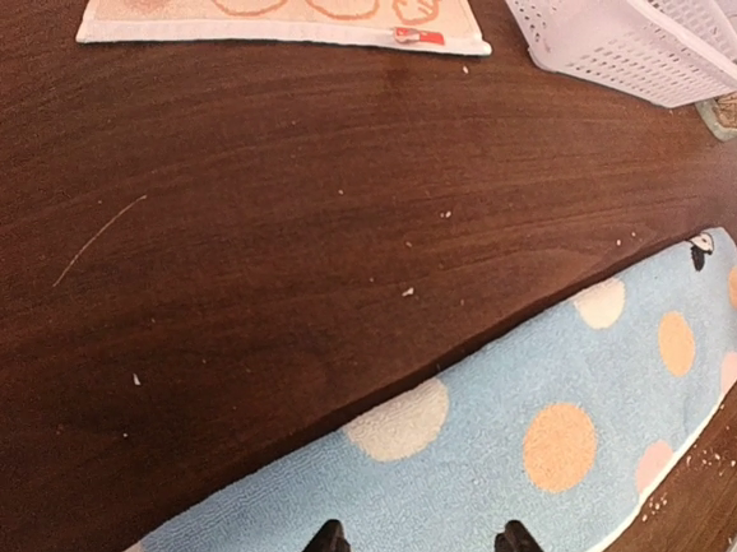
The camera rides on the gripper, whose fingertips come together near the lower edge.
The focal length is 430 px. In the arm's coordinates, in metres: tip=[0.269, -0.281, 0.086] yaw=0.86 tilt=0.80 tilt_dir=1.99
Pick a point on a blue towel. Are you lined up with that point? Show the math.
Blue towel: at (554, 430)
Where the gripper would land if lowered straight down: (352, 501)
Offset right in the image: about 0.100 m
Offset up in the image: about 0.028 m
Image right, in the arm's axes = (cos(yaw), sin(yaw)) = (cos(0.86), sin(0.86)) = (0.652, 0.758)
Image up, in the arm's axes = (-sin(yaw), cos(yaw)) = (-0.758, 0.652)
Move = offset right * image right + offset up * image up = 0.100 * (0.652, 0.758) + 0.028 * (-0.758, 0.652) = (0.044, 0.094) m
Goal = tip + move = (0.269, -0.281) + (0.044, 0.094) = (0.313, -0.187) m
Length of the move = sqrt(0.044^2 + 0.094^2) = 0.104 m
Lined up (within 0.02 m)? 0.104 >= 0.02, so no
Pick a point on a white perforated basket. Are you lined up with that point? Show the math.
White perforated basket: at (672, 54)
Where the gripper would land if lowered straight down: (352, 501)
Offset right in the image: about 0.184 m
Offset up in the image: about 0.268 m
Image right, in the arm's axes = (cos(yaw), sin(yaw)) = (cos(0.86), sin(0.86)) = (0.652, 0.758)
Image up, in the arm's axes = (-sin(yaw), cos(yaw)) = (-0.758, 0.652)
Move = offset right * image right + offset up * image up = 0.184 * (0.652, 0.758) + 0.268 * (-0.758, 0.652) = (-0.083, 0.314) m
Goal = tip + move = (0.269, -0.281) + (-0.083, 0.314) = (0.186, 0.033) m
Length of the move = sqrt((-0.083)^2 + 0.314^2) = 0.325 m
Lined up (within 0.02 m)? 0.325 >= 0.02, so no
